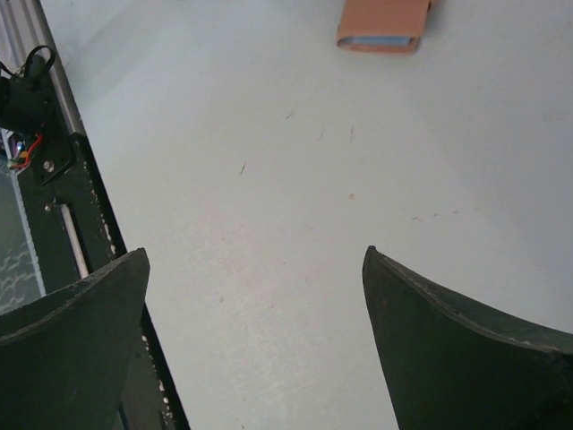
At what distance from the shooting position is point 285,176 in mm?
379

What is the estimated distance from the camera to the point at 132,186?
0.445m

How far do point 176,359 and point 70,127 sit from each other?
1.086 ft

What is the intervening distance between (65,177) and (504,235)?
491mm

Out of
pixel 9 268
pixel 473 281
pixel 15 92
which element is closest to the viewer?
pixel 473 281

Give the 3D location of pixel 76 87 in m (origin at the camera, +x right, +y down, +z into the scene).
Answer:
(-0.289, -0.176, 0.508)

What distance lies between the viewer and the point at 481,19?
341 mm

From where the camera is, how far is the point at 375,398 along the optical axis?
1.051 ft

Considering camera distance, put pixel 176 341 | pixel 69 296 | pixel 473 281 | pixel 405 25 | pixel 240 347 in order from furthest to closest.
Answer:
pixel 176 341 → pixel 240 347 → pixel 405 25 → pixel 473 281 → pixel 69 296

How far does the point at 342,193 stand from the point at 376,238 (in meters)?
0.052

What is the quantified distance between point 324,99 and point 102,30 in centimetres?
34.5

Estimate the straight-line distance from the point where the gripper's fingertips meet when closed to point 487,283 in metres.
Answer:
0.233

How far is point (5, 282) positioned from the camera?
48.7cm

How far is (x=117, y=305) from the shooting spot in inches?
4.38

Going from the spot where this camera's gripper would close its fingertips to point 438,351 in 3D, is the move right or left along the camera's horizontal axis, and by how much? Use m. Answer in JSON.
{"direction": "right", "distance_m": 0.047}

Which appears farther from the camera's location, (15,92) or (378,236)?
(15,92)

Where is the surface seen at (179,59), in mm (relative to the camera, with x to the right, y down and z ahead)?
(-128, -185, 451)

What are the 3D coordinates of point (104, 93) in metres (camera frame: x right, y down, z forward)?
(-0.239, -0.159, 0.487)

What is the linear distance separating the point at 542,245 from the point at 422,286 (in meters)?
0.245

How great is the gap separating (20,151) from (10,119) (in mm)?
69

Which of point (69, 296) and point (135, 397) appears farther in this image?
point (135, 397)

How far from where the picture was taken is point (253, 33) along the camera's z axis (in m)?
0.420

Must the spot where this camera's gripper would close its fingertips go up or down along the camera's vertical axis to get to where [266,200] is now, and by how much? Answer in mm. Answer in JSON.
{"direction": "up", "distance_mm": 32}

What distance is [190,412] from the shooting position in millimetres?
374

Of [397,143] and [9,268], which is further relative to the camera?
[9,268]

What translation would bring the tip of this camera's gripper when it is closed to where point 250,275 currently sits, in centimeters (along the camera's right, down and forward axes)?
(-2.3, 4.2, 22.6)

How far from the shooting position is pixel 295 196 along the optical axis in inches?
14.67
